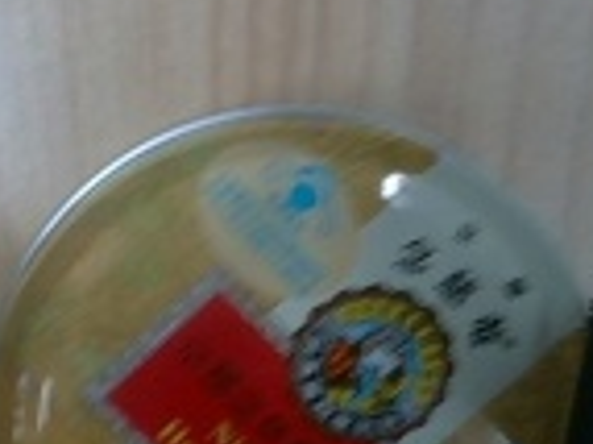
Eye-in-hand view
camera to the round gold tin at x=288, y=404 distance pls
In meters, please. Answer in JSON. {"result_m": 0.102}
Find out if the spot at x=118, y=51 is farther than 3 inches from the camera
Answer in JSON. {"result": true}
